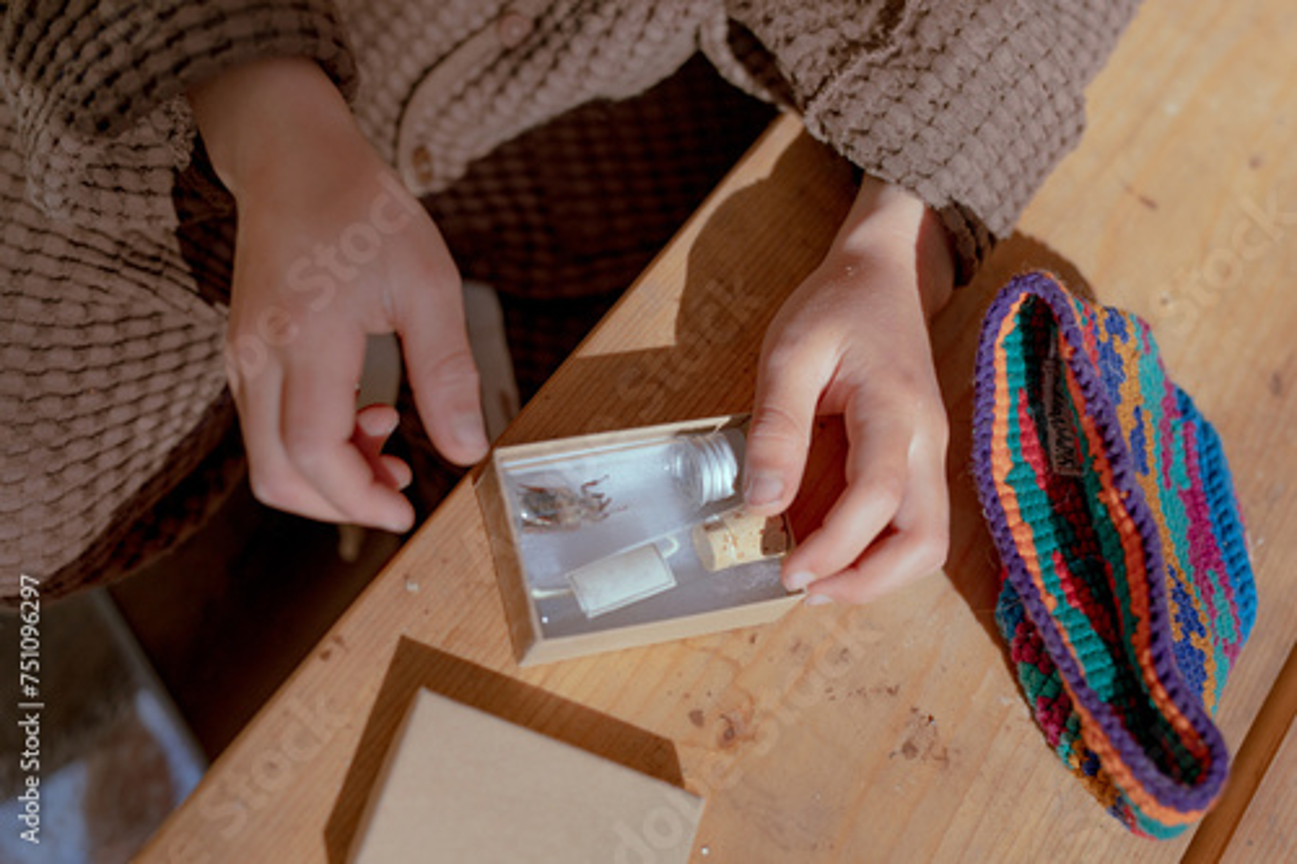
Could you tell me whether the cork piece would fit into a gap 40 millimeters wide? yes
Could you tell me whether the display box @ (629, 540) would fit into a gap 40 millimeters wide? no
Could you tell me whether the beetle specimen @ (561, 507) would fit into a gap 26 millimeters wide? yes
